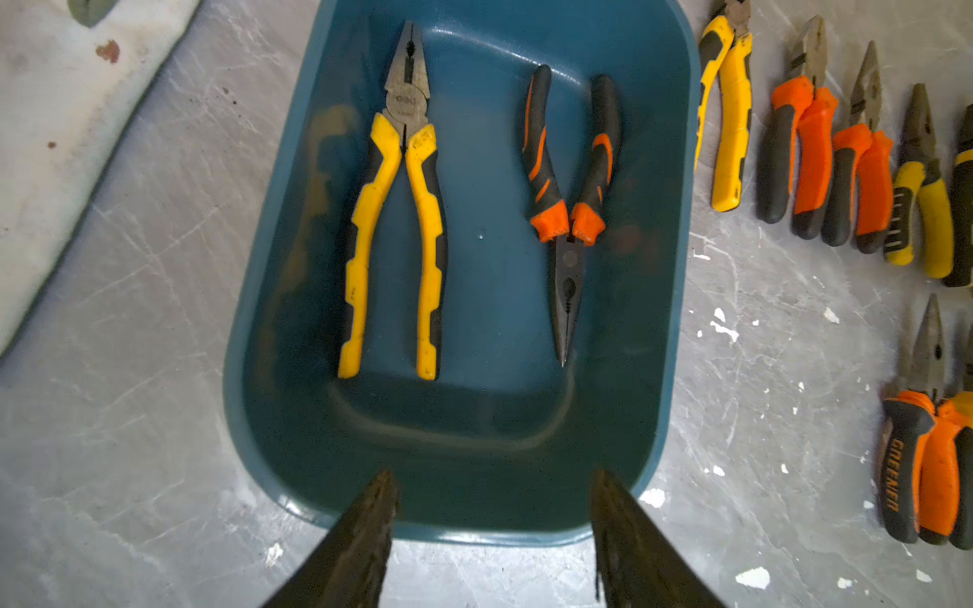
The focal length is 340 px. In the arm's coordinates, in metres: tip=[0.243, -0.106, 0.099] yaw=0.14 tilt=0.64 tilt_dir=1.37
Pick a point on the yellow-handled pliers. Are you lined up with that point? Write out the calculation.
Yellow-handled pliers: at (403, 131)
Spot straight below the gripper: (449, 416)
Gap right in the picture ≈ -0.028 m
Gap up in the picture ≈ 0.138 m
Picture right, in the arm's axes = (cos(yaw), sin(yaw)) = (cos(0.14), sin(0.14)) = (0.990, 0.140)
Picture up, in the arm's axes = (-sin(yaw), cos(yaw)) = (-0.140, 0.990)
Move = gap right × picture right + gap up × picture up = -0.028 × (0.990, 0.140) + 0.138 × (-0.140, 0.990) = (-0.047, 0.133) m
New position = tip + move = (0.243, -0.106) + (-0.047, 0.133) = (0.196, 0.027) m
Length of the move = √((-0.047)² + 0.133²) = 0.141 m
Lined up (within 0.02 m)? 0.141 ≥ 0.02, so no
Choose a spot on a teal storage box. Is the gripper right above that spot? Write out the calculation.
Teal storage box: at (491, 442)
Spot straight below the gripper: (449, 416)
Gap right in the picture ≈ 0.021 m
Gap up in the picture ≈ -0.013 m
Picture right, in the arm's axes = (cos(yaw), sin(yaw)) = (cos(0.14), sin(0.14)) = (0.990, 0.140)
Picture up, in the arm's axes = (-sin(yaw), cos(yaw)) = (-0.140, 0.990)
Move = gap right × picture right + gap up × picture up = 0.021 × (0.990, 0.140) + (-0.013) × (-0.140, 0.990) = (0.023, -0.010) m
New position = tip + move = (0.243, -0.106) + (0.023, -0.010) = (0.266, -0.116) m
Length of the move = √(0.023² + (-0.010)²) = 0.025 m
Lined up (within 0.02 m)? 0.025 ≥ 0.02, so no
